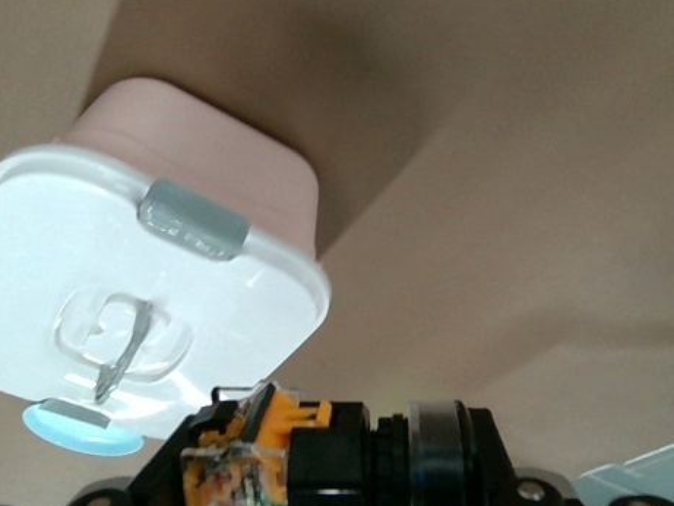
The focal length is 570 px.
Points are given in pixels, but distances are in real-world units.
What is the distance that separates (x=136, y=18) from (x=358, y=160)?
208mm

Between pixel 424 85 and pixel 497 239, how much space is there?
0.19 metres

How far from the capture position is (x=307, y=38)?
41.9 centimetres

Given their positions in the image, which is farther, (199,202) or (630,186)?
(630,186)

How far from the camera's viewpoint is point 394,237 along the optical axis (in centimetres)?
56.6

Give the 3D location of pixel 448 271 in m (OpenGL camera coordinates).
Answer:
(0.118, -0.019, -0.596)

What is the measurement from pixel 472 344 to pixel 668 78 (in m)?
0.38

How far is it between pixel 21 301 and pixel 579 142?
458 mm

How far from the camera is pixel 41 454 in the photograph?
1.08m

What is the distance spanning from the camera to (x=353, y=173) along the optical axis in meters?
0.51

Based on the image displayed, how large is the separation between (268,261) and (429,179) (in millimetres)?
197

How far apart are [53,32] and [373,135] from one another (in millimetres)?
262

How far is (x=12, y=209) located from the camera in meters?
0.36

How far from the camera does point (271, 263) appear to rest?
37.6 cm

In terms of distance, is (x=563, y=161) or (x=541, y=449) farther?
(x=541, y=449)

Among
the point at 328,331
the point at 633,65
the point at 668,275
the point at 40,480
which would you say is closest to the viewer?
the point at 633,65

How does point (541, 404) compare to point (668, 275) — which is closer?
point (668, 275)

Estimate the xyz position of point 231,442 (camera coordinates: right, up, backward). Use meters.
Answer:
(-0.024, -0.043, -0.132)

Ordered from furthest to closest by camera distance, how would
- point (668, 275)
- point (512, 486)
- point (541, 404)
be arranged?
point (541, 404), point (668, 275), point (512, 486)

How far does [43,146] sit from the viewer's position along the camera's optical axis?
340 mm

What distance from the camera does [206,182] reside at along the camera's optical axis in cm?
38.9

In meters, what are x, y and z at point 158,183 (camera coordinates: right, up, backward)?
(-0.107, 0.042, -0.346)

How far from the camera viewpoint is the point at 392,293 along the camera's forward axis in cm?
63.2
